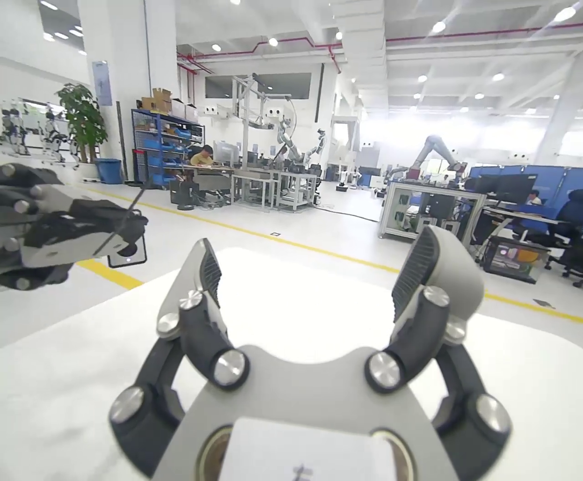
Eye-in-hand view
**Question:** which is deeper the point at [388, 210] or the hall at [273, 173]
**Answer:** the hall at [273, 173]

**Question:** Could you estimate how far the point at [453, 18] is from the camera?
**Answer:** 3.99 m

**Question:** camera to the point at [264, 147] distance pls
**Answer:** 4.92 m

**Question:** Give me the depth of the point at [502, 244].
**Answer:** 2.50 m

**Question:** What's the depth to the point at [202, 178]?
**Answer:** 3.78 m

